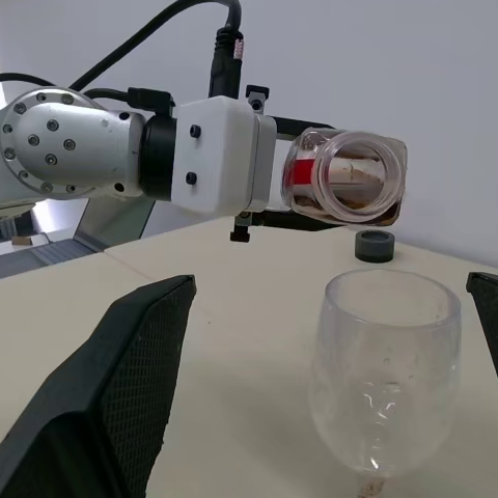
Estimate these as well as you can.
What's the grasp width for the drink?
5.5 cm

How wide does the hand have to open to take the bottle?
5.4 cm

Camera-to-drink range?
17.9 cm

